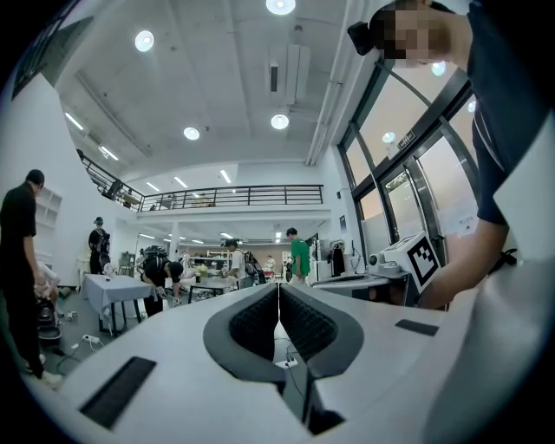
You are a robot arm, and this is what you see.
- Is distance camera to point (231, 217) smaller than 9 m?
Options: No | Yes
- Yes
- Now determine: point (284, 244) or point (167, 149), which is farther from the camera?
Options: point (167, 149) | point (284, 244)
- point (284, 244)
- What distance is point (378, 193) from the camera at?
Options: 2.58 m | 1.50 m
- 2.58 m
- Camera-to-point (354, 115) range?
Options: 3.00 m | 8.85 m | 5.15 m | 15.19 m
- 3.00 m
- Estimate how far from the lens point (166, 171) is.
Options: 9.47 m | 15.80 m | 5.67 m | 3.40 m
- 5.67 m
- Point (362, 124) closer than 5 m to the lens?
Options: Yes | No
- Yes
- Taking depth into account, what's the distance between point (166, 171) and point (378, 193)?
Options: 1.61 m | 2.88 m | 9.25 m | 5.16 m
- 9.25 m
